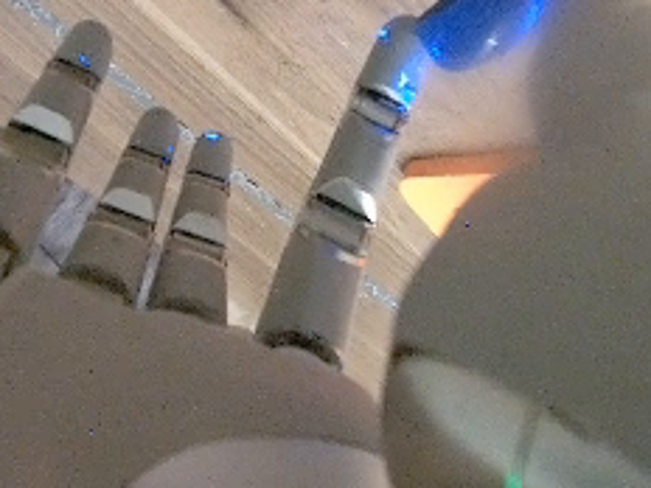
Q1. Out of the spot at (265,206) and the spot at (377,110), which one is the farther away?
A1. the spot at (265,206)

Q2. Which one is deeper in the image, the spot at (225,9) or the spot at (256,130)?
A2. the spot at (256,130)

Q3. The spot at (413,206) closer than the spot at (324,37)? Write 1 for yes and 0 for no.
A3. 0

Q4. dist the spot at (256,130) to the spot at (324,37)? [mm] No need to be exact.
A4. roughly 94 mm

Q5. Compute the depth of the spot at (276,169) in camera coordinates. [mm] No need to be exact.
A5. roughly 336 mm

Q6. Please compute the straight-line distance between the spot at (225,9) and the spot at (276,169). [mm] No need to be exact.
A6. roughly 118 mm

